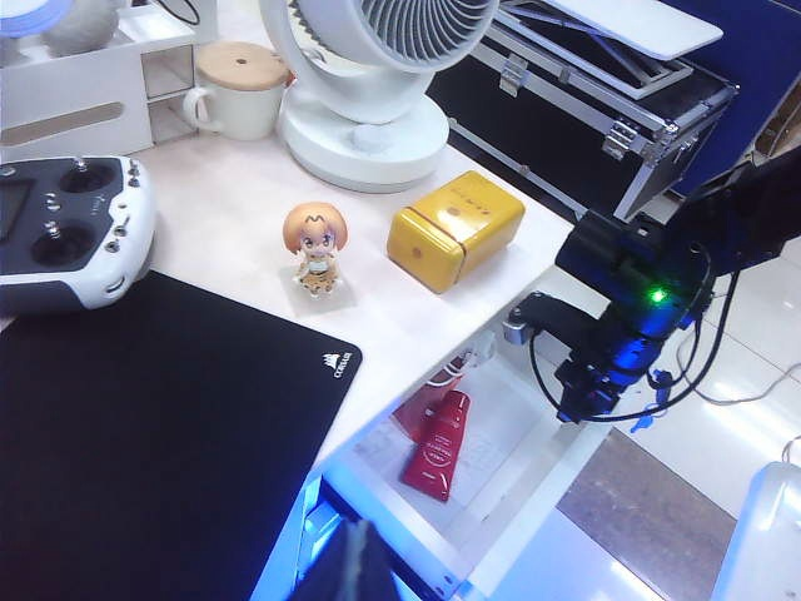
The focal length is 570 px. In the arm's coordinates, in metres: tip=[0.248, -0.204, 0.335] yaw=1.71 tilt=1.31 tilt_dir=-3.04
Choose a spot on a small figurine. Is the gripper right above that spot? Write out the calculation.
Small figurine: at (316, 231)
Where the gripper would land: below the picture
Gap right in the picture ~ -0.049 m
Gap up in the picture ~ 0.344 m
Picture right, in the arm's axes = (cos(yaw), sin(yaw)) = (cos(1.71), sin(1.71)) = (-0.139, 0.990)
Picture up, in the arm's axes = (-sin(yaw), cos(yaw)) = (-0.990, -0.139)
Move = gap right * picture right + gap up * picture up = -0.049 * (-0.139, 0.990) + 0.344 * (-0.990, -0.139) = (-0.334, -0.096) m
Target = tip + move = (0.248, -0.204) + (-0.334, -0.096) = (-0.086, -0.300) m
Length of the move = sqrt((-0.334)**2 + (-0.096)**2) = 0.348 m
Lined up (within 0.02 m)? 0.348 >= 0.02, so no
